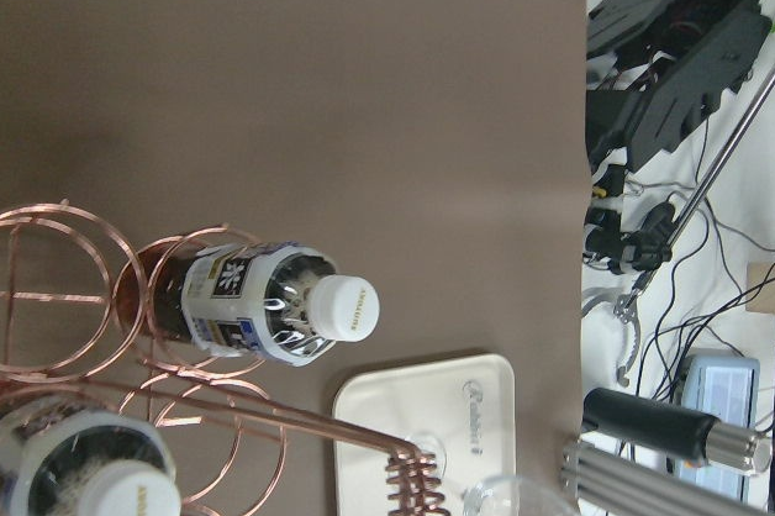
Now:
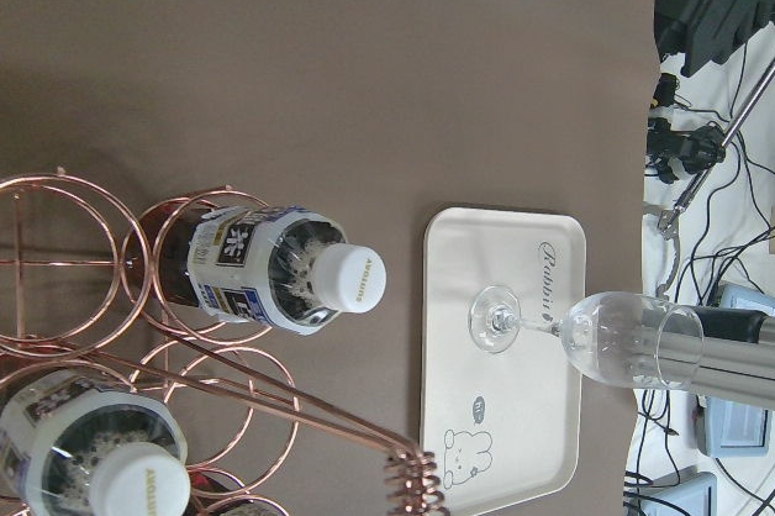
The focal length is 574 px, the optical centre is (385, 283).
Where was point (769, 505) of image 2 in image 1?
out of view
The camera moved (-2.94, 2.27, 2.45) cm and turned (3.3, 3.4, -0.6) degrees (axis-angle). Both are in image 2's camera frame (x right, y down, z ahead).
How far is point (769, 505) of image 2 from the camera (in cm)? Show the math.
Same point in image 1: out of view, so can't triangulate
Depth by eye ≈ 114.3 cm
